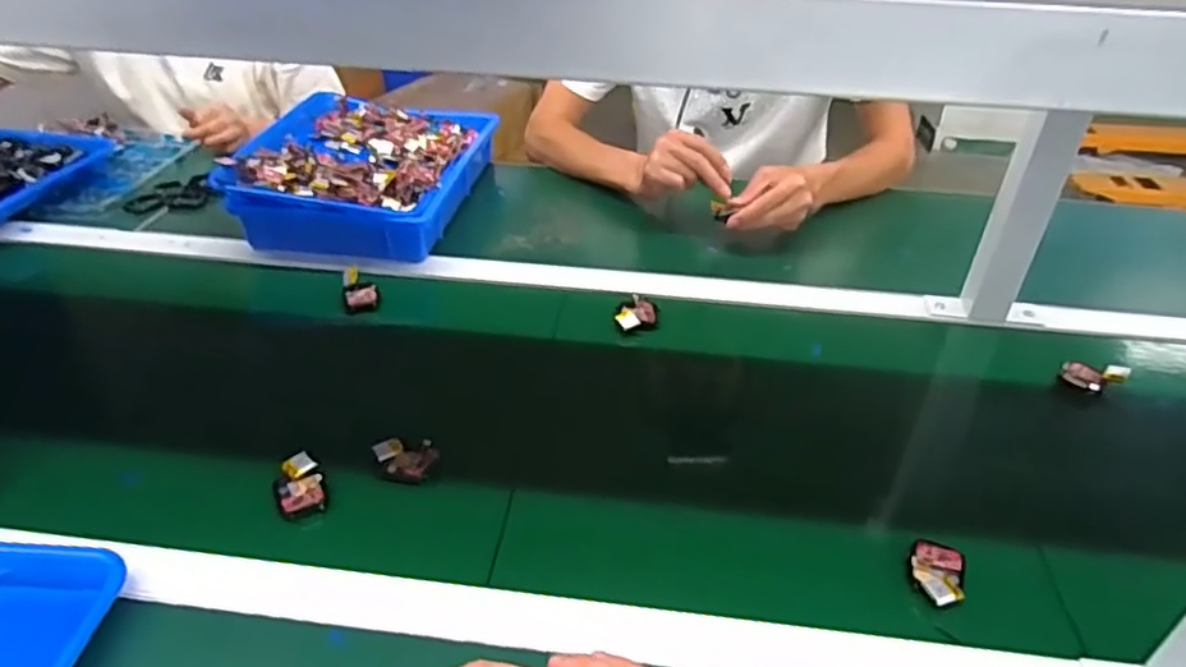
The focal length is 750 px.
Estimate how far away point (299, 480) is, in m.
0.590
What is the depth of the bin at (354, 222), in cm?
99.5
